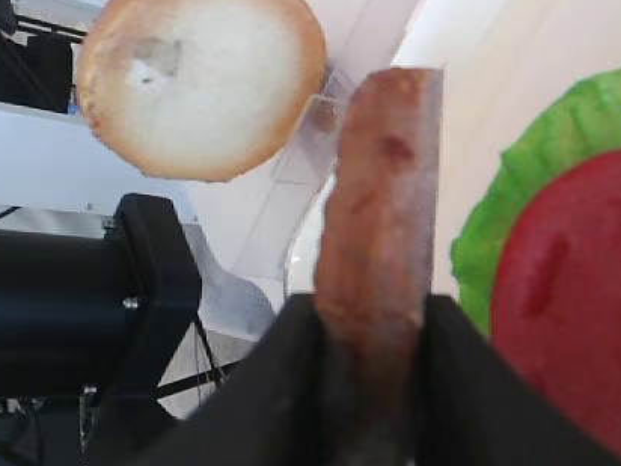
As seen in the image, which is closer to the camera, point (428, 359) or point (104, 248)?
point (428, 359)

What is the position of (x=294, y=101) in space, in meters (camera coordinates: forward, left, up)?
(0.312, 0.007, 0.056)

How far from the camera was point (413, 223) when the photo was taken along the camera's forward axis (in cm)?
10.5

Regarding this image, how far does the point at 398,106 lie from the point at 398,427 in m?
0.05

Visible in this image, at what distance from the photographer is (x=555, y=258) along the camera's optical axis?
0.575 ft

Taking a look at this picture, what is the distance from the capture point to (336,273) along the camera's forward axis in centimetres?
10.4

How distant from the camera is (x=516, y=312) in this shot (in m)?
0.18

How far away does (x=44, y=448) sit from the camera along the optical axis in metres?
0.49

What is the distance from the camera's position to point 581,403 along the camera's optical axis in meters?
0.17

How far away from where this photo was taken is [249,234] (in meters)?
0.33

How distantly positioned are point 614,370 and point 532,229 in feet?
0.13

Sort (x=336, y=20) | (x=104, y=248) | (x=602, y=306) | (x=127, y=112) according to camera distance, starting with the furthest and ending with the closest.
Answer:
(x=104, y=248), (x=336, y=20), (x=127, y=112), (x=602, y=306)

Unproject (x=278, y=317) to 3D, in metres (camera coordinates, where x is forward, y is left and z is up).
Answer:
(0.109, 0.005, -0.012)

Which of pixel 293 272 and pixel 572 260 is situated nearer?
pixel 572 260

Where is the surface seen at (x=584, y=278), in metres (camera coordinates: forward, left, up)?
(0.168, -0.064, -0.011)

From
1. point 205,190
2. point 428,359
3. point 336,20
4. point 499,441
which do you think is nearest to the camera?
point 499,441

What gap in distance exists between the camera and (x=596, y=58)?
0.685 feet

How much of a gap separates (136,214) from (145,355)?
0.09 meters

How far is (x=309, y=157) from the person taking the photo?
315 millimetres

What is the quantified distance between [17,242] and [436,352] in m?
0.37

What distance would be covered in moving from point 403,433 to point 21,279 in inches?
13.77

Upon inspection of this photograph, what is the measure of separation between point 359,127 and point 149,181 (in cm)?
91.7

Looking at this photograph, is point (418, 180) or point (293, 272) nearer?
point (418, 180)
